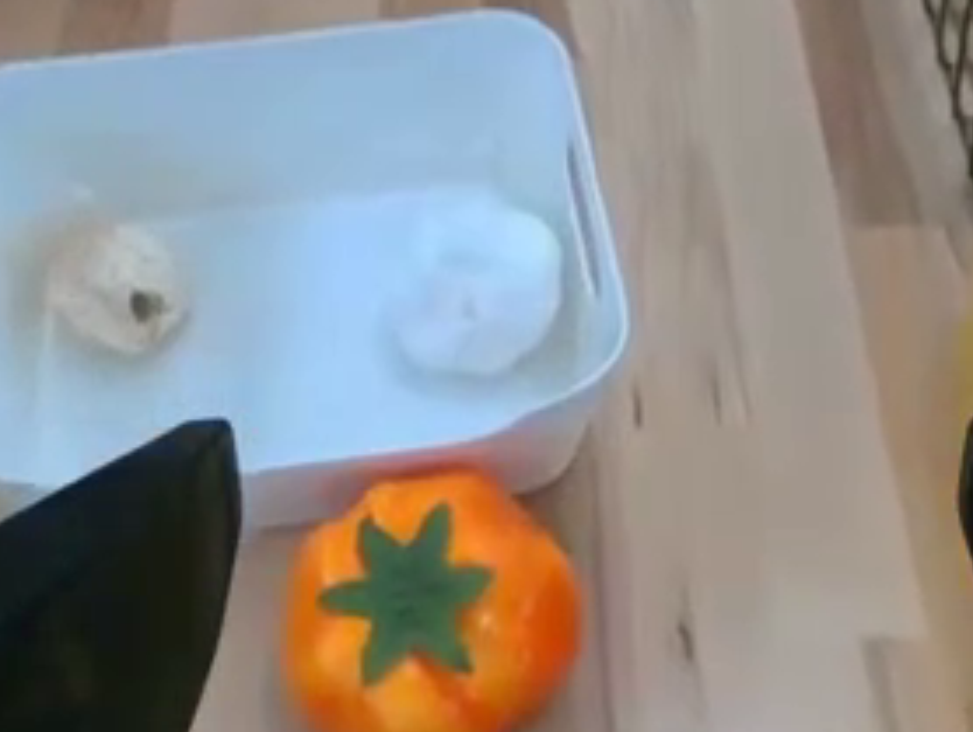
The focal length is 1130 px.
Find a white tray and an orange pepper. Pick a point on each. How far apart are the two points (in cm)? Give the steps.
White tray: at (236, 82), depth ≈ 38.4 cm
Orange pepper: at (432, 618), depth ≈ 28.3 cm
Offset in the image plane ≈ 16.8 cm
Depth offset = 38.4 − 28.3 = 10.1 cm
Distance = √(offset in the image plane² + depth offset²) = √(16.8² + 10.1²) = 19.6 cm
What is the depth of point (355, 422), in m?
0.373
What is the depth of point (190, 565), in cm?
9.3
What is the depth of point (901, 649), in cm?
33.5
